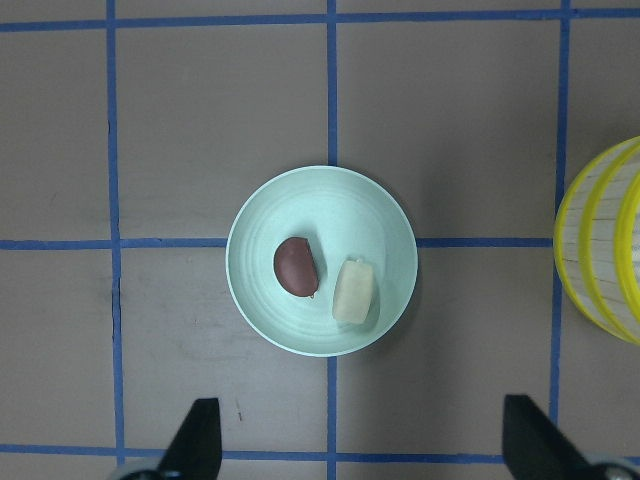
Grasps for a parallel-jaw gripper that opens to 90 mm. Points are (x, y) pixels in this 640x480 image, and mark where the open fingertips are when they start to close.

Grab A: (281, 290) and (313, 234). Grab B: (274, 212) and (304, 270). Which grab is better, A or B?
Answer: A

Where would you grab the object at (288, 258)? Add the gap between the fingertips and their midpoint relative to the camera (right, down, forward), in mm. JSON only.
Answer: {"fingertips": [[269, 273], [324, 258]], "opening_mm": 61, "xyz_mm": [-30, 29, 494]}

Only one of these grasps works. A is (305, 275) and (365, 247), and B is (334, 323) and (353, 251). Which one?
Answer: B

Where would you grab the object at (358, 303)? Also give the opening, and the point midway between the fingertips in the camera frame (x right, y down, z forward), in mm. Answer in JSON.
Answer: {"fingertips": [[323, 310], [382, 281]], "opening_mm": 72, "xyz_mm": [30, 61, 498]}

